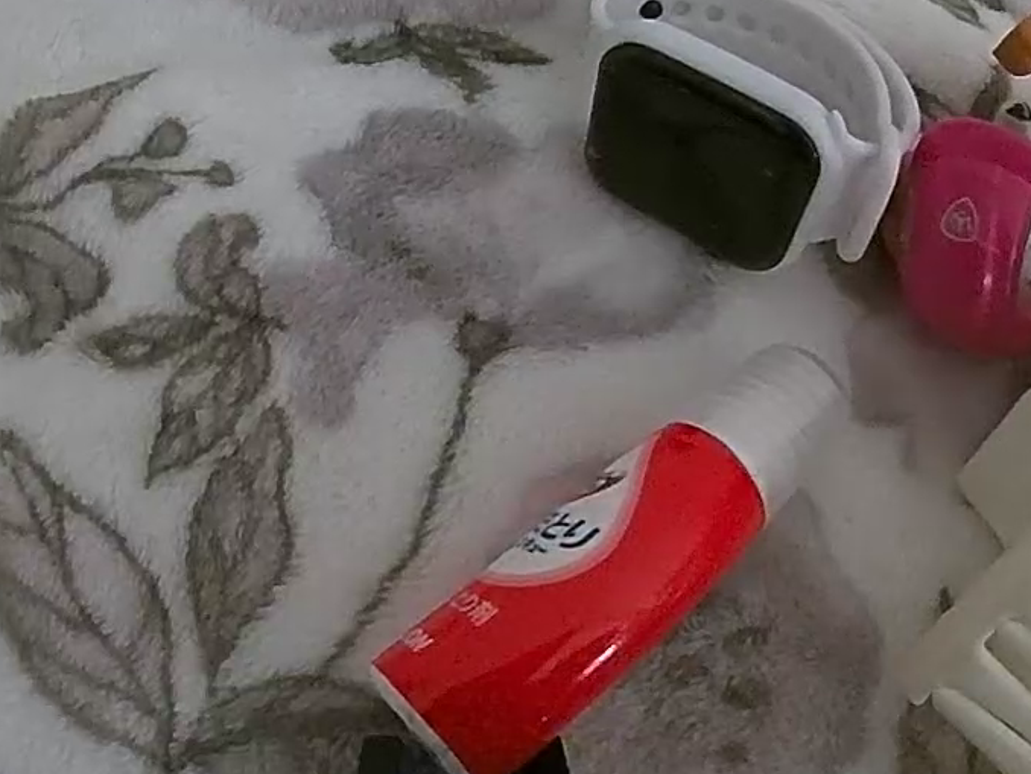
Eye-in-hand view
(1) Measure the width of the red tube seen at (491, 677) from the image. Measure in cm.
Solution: 1.9 centimetres.
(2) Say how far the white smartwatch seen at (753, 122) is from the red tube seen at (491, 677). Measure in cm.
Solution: 8.3 centimetres.
